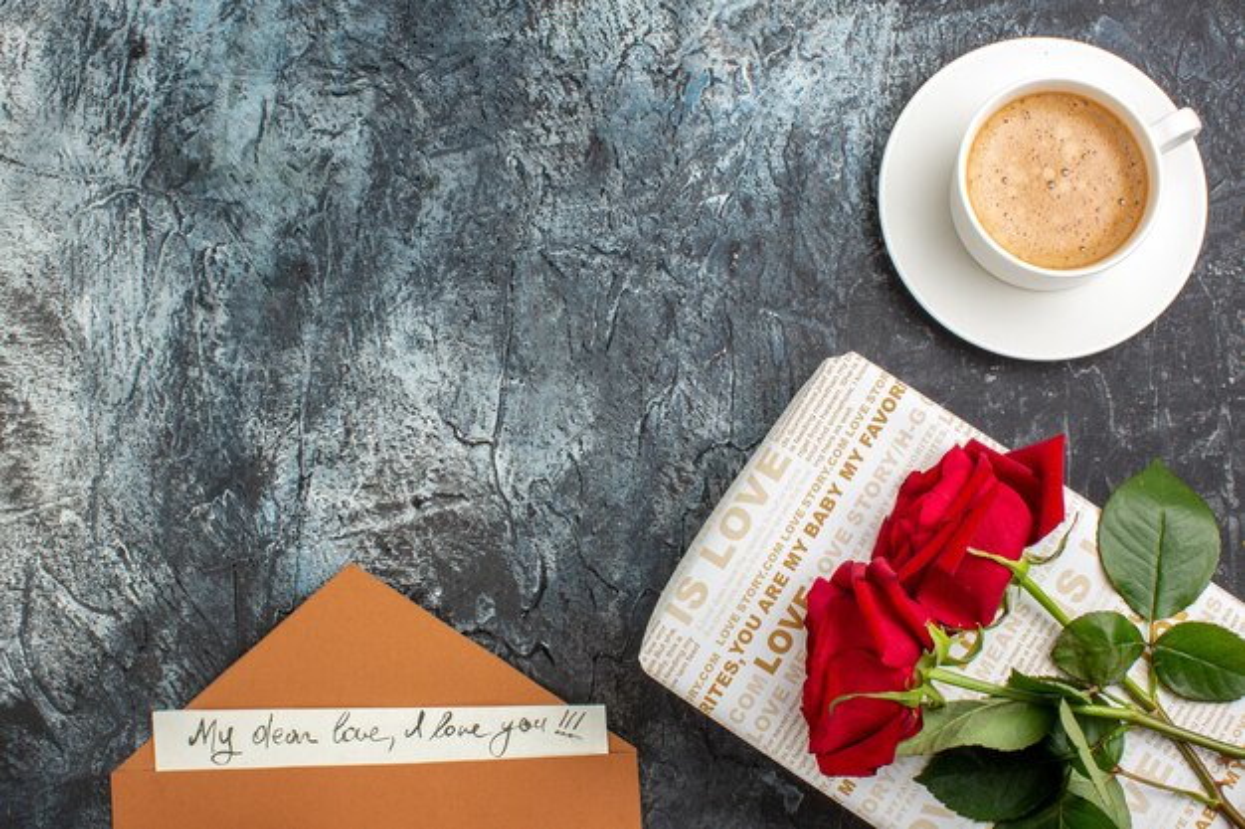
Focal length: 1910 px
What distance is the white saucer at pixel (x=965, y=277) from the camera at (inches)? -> Around 33.6 in.
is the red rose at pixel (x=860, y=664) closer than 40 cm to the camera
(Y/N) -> N.
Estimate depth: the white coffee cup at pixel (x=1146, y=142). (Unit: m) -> Around 0.830 m.
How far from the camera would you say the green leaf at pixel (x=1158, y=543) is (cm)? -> Around 78.1 cm.
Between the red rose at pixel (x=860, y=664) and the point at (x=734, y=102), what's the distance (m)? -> Around 0.288 m.
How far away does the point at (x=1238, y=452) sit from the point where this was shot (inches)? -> Around 35.0 in.
